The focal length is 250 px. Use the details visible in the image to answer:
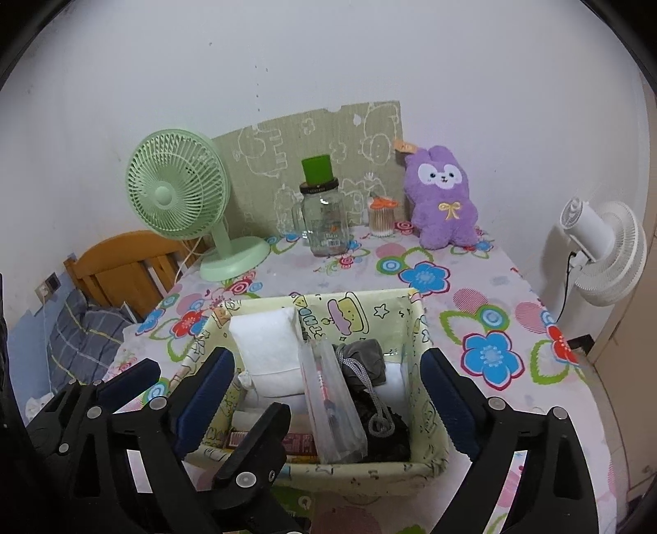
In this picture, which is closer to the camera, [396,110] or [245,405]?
[245,405]

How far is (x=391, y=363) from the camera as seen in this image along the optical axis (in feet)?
0.808

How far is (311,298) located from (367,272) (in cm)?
21.1

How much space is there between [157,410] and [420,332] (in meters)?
0.164

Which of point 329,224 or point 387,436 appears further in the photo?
point 329,224

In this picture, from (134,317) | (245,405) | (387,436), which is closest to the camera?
(387,436)

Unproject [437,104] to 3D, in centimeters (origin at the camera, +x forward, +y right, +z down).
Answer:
(40.1, 23.3, -37.2)

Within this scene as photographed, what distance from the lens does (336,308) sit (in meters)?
0.222

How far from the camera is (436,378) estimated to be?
0.091m

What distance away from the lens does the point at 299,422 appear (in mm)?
209

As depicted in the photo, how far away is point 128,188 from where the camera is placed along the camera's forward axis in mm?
341

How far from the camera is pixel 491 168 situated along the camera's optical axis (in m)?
0.455

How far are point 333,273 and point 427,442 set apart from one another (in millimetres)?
330

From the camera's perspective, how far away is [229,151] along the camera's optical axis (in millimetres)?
508

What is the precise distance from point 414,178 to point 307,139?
24.2 centimetres

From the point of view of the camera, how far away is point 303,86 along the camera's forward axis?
0.413 meters

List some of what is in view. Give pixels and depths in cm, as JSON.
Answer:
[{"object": "fabric basket", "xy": [423, 328], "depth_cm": 17.0}, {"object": "white pouch", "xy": [267, 349], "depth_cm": 21.5}, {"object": "purple plush", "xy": [442, 201], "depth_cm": 40.6}, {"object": "green fan", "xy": [177, 192], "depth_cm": 34.1}, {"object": "flowered table", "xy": [472, 283], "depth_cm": 33.8}]

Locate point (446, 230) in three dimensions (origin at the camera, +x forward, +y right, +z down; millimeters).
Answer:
(409, 215, -91)
